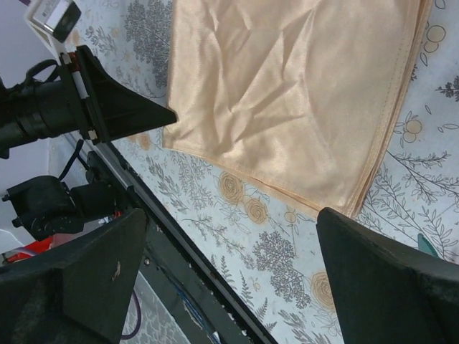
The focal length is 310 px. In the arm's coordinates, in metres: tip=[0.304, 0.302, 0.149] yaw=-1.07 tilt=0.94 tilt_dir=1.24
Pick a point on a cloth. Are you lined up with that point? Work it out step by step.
Cloth: pixel (290, 69)
Going straight down, the gripper lands at: (352, 167)
Error right in the picture ~ -0.061 m
Error up in the picture ~ 0.079 m
Picture right, in the arm's axes = (cos(yaw), sin(yaw)) = (cos(-1.07), sin(-1.07)) = (0.480, -0.877)
Picture up, in the arm's axes = (-sin(yaw), cos(yaw)) = (0.877, 0.480)
Move = error right * picture right + error up * picture up = -0.061 * (0.480, -0.877) + 0.079 * (0.877, 0.480) = (0.040, 0.091) m
Target = tip + move = (0.304, 0.302) + (0.040, 0.091) = (0.344, 0.393) m
Length of the move = sqrt(0.040**2 + 0.091**2) = 0.099 m
Lined up (within 0.02 m)? 0.099 >= 0.02, so no
